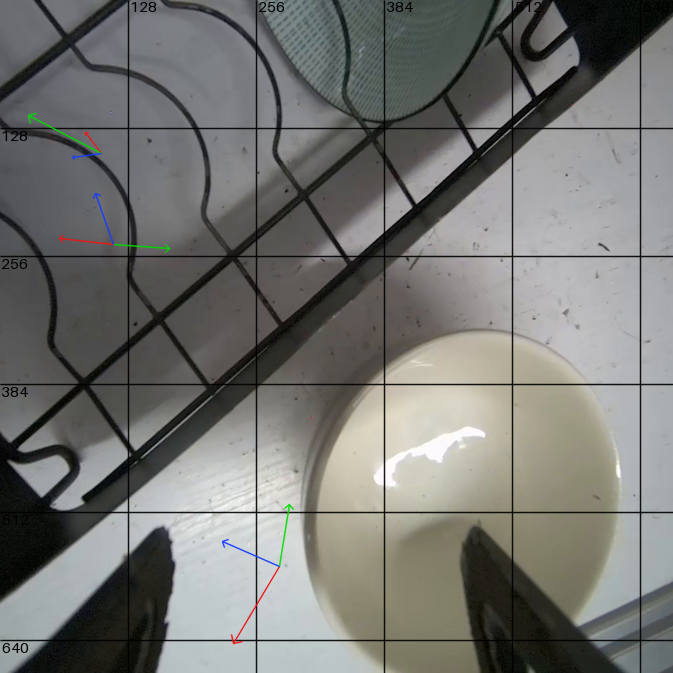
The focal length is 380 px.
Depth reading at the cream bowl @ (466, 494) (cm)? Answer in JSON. {"value_cm": 17.5}
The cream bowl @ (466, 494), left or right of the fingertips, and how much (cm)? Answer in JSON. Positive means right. {"right_cm": 7.2}
